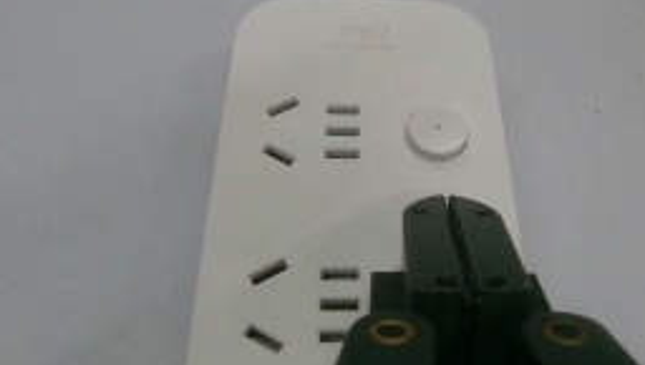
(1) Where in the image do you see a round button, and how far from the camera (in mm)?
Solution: (439,132), 126 millimeters
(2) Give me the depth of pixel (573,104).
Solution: Depth: 170 millimeters.
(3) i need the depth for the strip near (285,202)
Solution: Roughly 120 millimeters from the viewpoint.
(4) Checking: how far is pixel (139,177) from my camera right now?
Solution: Around 161 millimeters.
